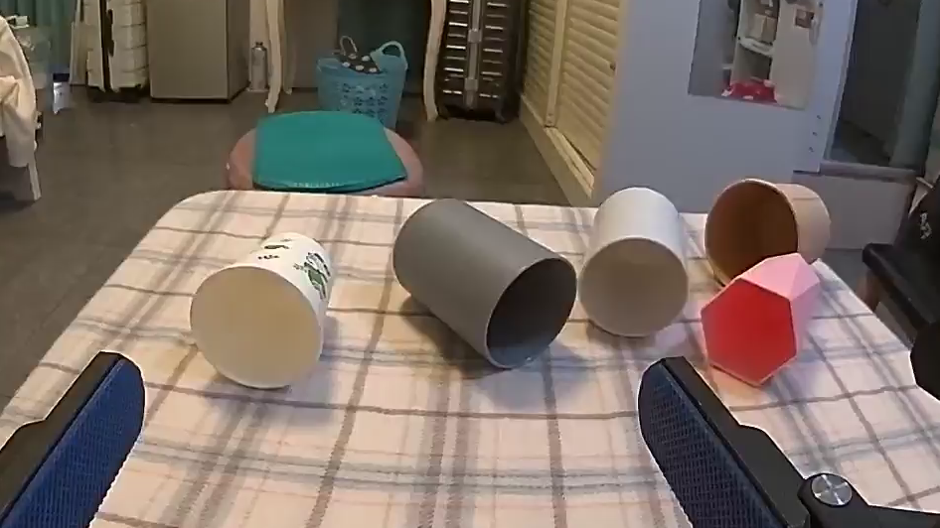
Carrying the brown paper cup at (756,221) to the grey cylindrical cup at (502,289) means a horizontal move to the left in the frame.
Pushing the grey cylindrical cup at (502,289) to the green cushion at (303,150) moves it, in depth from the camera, farther
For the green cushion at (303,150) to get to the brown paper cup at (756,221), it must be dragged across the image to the right.
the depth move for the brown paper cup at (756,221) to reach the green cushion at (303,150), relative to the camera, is farther
